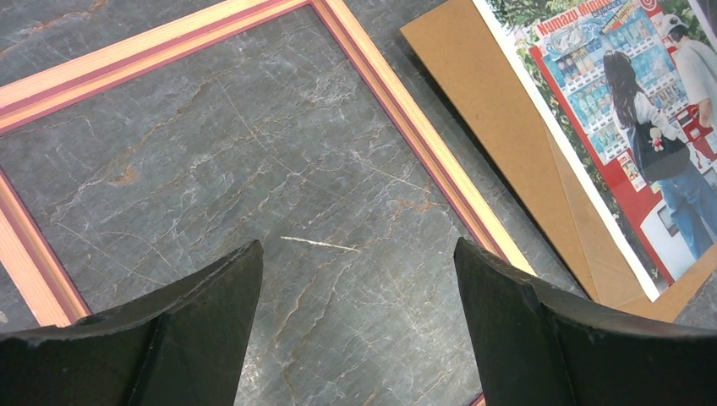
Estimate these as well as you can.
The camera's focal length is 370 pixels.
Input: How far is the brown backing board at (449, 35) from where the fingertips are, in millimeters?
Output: About 293 millimeters
